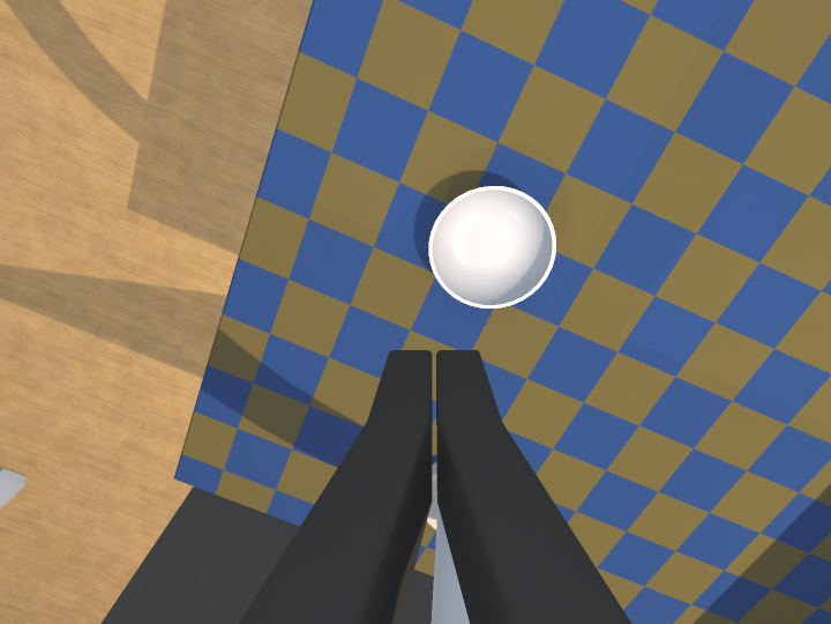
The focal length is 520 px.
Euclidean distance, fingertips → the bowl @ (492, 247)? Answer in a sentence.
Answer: I estimate 30.8 centimetres.
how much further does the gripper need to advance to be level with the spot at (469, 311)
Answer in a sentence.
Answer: The spot at (469, 311) is 30.0 centimetres ahead.
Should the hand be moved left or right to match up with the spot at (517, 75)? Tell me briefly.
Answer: Right!
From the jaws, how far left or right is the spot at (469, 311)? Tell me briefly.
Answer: 3.2 centimetres to the right, more or less.
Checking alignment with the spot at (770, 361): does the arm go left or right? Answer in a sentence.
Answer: It's right for the spot at (770, 361).
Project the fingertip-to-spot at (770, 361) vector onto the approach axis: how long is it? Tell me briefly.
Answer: Close to 28.6 centimetres.
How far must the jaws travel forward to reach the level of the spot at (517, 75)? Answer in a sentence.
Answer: That'd be 30.6 centimetres.
